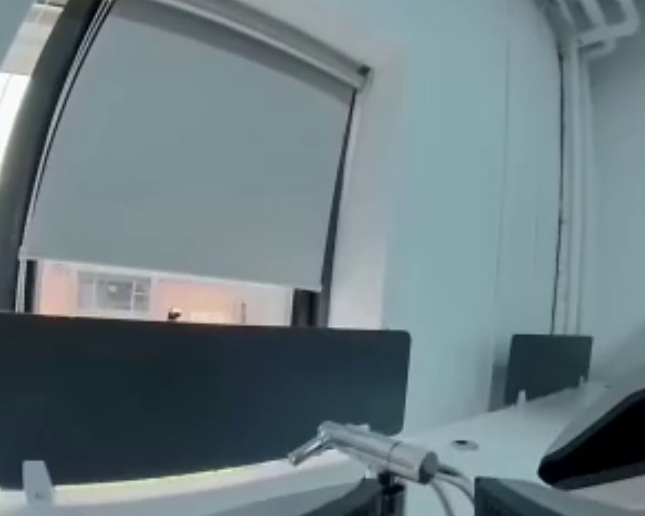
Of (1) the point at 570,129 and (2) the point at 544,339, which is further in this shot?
(1) the point at 570,129

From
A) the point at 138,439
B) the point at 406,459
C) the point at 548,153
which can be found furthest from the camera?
the point at 548,153

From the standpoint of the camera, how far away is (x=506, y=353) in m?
1.036

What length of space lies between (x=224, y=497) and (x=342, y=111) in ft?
3.202

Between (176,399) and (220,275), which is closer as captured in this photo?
(176,399)

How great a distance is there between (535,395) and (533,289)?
45.2 centimetres

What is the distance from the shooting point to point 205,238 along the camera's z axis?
799 mm

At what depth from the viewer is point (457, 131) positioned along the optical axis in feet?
3.131

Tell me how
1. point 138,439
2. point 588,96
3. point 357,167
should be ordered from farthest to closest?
1. point 588,96
2. point 357,167
3. point 138,439

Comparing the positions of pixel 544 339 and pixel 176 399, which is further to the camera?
pixel 544 339

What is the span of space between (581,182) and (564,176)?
0.095 metres

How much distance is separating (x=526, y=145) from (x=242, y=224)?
43.87 inches

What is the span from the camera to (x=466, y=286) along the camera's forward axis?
933 millimetres

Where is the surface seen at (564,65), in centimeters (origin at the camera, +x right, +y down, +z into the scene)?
(120.5, -113.8, 143.1)

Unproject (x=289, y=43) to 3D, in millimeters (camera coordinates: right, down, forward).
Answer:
(-116, -573, 882)

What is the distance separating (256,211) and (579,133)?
5.130 feet

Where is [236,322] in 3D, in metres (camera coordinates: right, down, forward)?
(-0.236, 0.167, 0.926)

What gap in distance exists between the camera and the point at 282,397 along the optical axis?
56.0cm

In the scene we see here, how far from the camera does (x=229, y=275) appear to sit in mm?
823

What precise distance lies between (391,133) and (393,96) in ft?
0.408

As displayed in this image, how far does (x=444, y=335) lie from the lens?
34.13 inches

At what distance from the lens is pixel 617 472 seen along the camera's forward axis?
0.290ft

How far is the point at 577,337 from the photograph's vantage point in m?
1.105
